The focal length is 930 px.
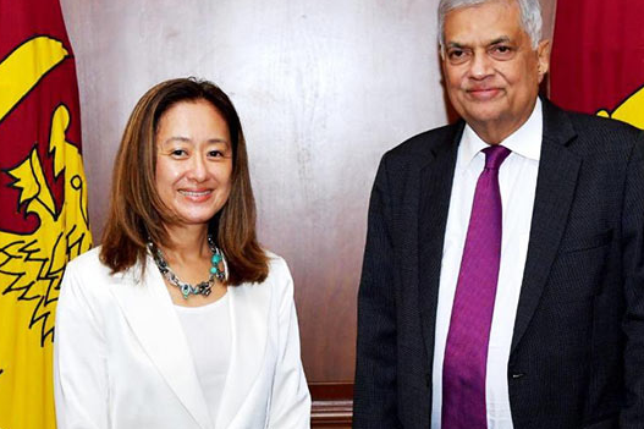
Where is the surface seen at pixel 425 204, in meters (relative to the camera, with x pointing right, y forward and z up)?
(0.24, 2.13, 0.02)

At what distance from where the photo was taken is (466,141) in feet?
7.12

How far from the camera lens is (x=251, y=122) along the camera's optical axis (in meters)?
3.00

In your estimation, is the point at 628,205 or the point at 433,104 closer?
the point at 628,205

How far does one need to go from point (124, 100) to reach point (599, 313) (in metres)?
1.69

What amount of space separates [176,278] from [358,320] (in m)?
0.46

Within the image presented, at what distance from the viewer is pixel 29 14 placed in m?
2.52

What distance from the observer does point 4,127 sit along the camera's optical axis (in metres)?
2.46

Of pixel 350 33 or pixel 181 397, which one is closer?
pixel 181 397

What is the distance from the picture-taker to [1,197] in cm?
249

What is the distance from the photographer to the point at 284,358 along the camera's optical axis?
2.05 meters

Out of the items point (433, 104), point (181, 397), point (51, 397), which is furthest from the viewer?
point (433, 104)

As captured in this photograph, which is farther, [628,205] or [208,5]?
[208,5]

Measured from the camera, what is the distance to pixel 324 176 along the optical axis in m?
3.02

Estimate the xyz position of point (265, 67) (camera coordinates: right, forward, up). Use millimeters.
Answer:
(-179, 2985, 468)

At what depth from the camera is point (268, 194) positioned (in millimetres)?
3015

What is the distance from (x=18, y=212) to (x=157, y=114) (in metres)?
0.74

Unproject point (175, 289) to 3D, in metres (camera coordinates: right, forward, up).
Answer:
(-0.31, 1.99, -0.16)

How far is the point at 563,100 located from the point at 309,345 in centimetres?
112

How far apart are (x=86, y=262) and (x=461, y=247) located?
0.81 meters

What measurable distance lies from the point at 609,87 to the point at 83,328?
5.04 ft

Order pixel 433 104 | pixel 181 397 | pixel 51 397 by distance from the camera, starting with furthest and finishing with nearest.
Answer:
pixel 433 104, pixel 51 397, pixel 181 397

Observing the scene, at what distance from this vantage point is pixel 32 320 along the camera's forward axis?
8.26ft
